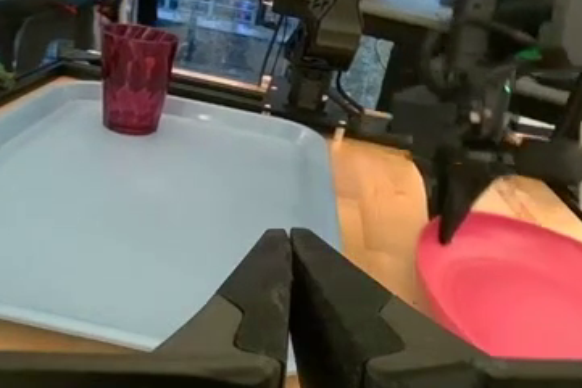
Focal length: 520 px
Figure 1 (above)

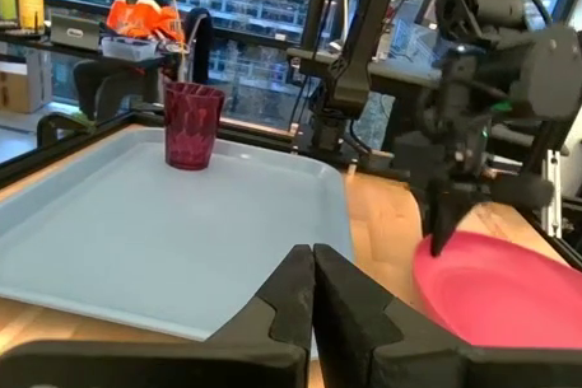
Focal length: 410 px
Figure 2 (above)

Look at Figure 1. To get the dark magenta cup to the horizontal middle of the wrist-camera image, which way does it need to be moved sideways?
right
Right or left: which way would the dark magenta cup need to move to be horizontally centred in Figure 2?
right
